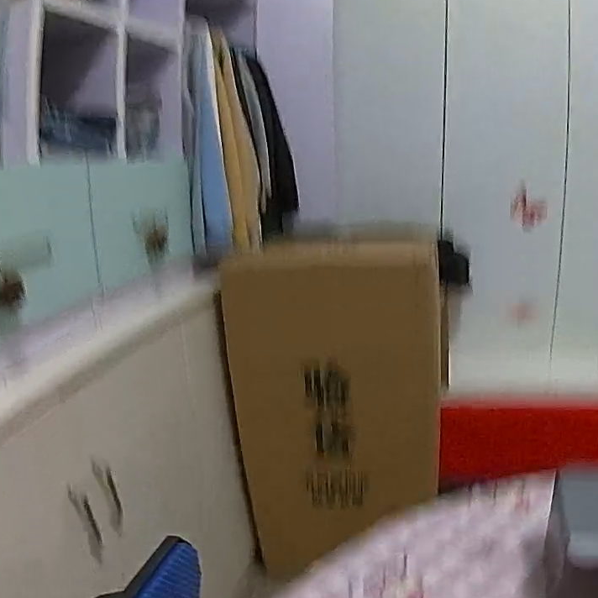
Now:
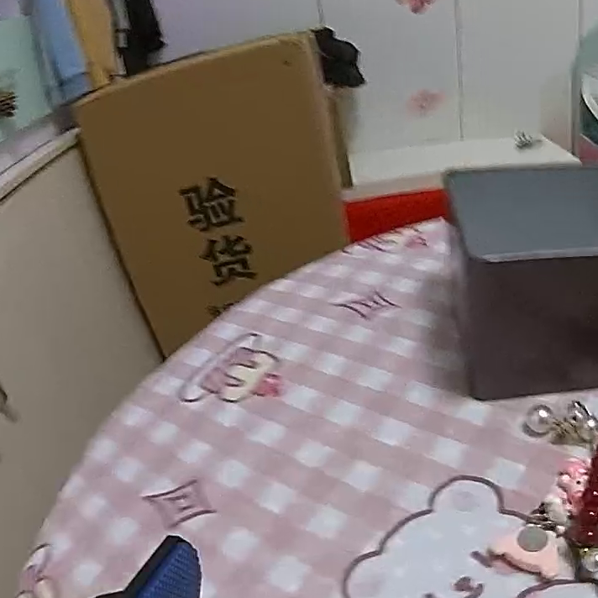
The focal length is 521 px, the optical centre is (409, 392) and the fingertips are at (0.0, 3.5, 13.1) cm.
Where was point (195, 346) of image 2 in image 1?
[355, 555]
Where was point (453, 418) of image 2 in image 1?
out of view
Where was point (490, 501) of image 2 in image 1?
out of view
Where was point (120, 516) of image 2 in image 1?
out of view
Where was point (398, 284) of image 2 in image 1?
[509, 537]
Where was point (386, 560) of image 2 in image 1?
out of view
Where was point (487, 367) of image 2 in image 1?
out of view
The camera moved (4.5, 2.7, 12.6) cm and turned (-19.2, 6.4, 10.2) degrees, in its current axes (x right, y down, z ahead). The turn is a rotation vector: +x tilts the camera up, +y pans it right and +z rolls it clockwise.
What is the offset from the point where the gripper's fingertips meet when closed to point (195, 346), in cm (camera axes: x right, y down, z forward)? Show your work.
Match in image 1: (355, 555)
Lens distortion: too large to triangulate
Depth ≈ 26.8 cm
Right of the camera ≈ -11.7 cm
Down from the camera ≈ -2.5 cm
From the fingertips = (right, down, depth) − fingertips = (-11.7, -2.5, 26.8) − (0.0, 3.5, 13.1) = (-11.7, -6.0, 13.7) cm
Would the fingertips close on that exact spot? no
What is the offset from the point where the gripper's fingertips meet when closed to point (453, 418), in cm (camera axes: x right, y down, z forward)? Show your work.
Match in image 1: out of view, so can't triangulate
Depth ≈ 21.2 cm
Right of the camera = (x − centre x) × depth ÷ focal length = (453 − 409) × 21.2 ÷ 521 = 1.8 cm
Down from the camera = (y − centre y) × depth ÷ focal length = (418 − 392) × 21.2 ÷ 521 = 1.1 cm
From the fingertips = (right, down, depth) − fingertips = (1.8, 1.1, 21.2) − (0.0, 3.5, 13.1) = (1.8, -2.4, 8.1) cm
Would the fingertips close on that exact spot? no
